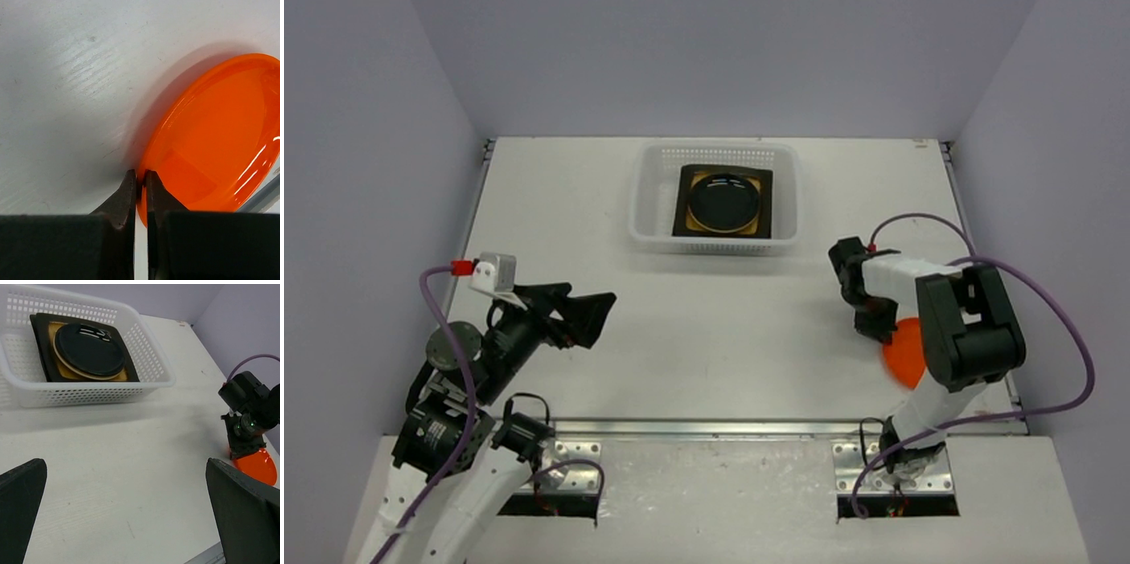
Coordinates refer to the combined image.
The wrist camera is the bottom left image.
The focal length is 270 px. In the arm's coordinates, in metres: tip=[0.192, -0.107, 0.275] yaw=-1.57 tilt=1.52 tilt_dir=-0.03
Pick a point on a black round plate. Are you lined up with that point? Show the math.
Black round plate: pixel (92, 347)
Going straight down, the gripper lands at: (34, 558)
Offset right in the picture ≈ 0.018 m
Offset up in the picture ≈ 0.378 m
Picture right, in the arm's axes = (cos(yaw), sin(yaw)) = (cos(-1.57), sin(-1.57)) = (0.001, -1.000)
Picture up, in the arm's axes = (-sin(yaw), cos(yaw)) = (1.000, 0.001)
Move = offset right × picture right + offset up × picture up = 0.018 × (0.001, -1.000) + 0.378 × (1.000, 0.001) = (0.378, -0.018) m
New position = tip + move = (0.192, -0.107) + (0.378, -0.018) = (0.570, -0.125) m
Length of the move = √(0.378² + (-0.018)²) = 0.378 m
Lined up (within 0.02 m)? 0.378 ≥ 0.02, so no
